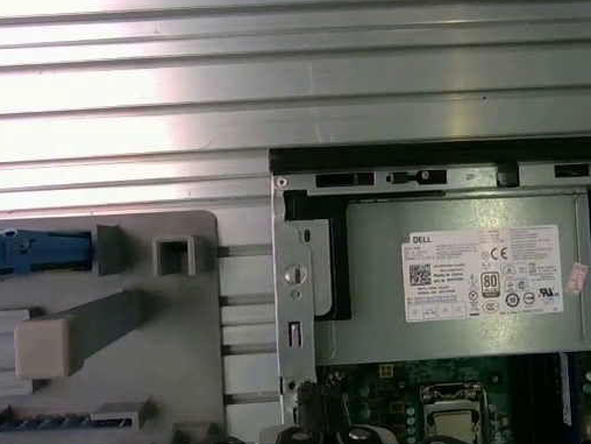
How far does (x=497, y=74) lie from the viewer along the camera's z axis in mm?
384

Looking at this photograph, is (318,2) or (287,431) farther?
(318,2)

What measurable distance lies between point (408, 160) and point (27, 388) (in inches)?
13.00

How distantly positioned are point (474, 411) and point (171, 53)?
37.3cm

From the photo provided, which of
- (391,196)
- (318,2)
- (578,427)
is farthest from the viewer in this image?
(318,2)

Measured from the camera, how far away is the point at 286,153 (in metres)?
0.21

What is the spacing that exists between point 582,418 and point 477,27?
31.9cm

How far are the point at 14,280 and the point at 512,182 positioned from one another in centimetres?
35.9

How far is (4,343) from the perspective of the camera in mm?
356

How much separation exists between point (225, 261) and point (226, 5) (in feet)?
0.69

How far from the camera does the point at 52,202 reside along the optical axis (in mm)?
372

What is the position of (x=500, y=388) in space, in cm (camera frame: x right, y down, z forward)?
(16.1, 13.1, 35.9)

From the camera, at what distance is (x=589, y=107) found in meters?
0.38

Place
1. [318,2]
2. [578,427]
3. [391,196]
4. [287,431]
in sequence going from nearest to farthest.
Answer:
[287,431] < [391,196] < [578,427] < [318,2]

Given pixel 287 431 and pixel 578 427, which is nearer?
pixel 287 431

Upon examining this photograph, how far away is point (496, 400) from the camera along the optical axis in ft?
1.17

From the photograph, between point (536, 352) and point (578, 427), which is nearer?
point (536, 352)

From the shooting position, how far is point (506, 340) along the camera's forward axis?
0.22 metres

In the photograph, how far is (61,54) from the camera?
375 mm

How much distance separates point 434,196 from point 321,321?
0.08 m

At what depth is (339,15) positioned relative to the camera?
382 millimetres

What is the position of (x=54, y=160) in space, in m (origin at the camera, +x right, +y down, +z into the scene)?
(-0.197, -0.050, 0.373)

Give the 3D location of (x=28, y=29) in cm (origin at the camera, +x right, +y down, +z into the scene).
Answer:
(-22.0, -15.8, 37.5)
